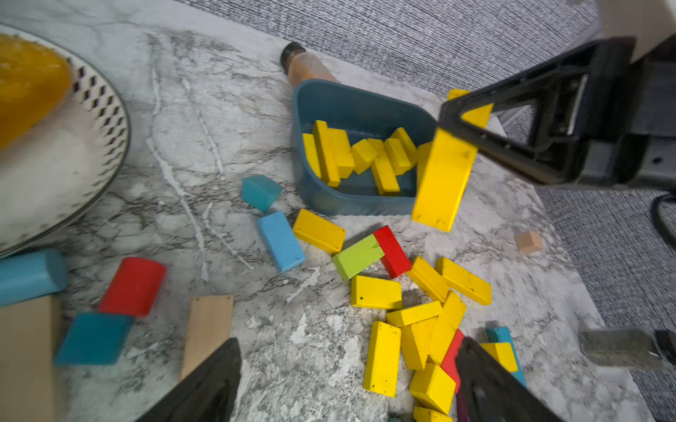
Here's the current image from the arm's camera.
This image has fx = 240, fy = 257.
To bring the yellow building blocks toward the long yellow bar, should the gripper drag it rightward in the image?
Yes.
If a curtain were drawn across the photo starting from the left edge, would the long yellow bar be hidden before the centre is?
No.
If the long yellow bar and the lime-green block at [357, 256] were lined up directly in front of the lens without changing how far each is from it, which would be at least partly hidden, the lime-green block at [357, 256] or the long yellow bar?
The lime-green block.
